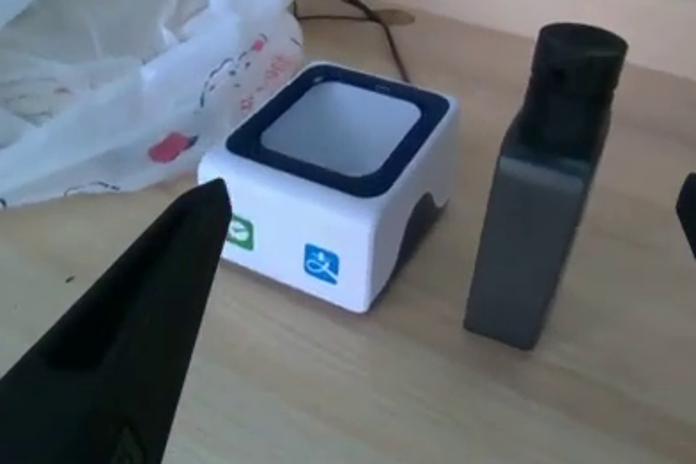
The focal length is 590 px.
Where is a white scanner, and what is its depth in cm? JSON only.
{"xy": [324, 183], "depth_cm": 26.3}
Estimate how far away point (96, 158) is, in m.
0.325
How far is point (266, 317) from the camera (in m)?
0.290
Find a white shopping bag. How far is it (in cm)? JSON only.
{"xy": [46, 52], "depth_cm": 47.1}
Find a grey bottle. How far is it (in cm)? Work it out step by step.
Position in the image: (541, 192)
Opposite edges: (495, 169), (587, 197)
Apparent span = sqrt((587 - 495)**2 + (197 - 169)**2) = 96 px
True span ~ 3.5 cm
Depth = focal length * true span / apparent span = 590 * 3.5 / 96 = 21.5 cm
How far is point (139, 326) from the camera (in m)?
0.080
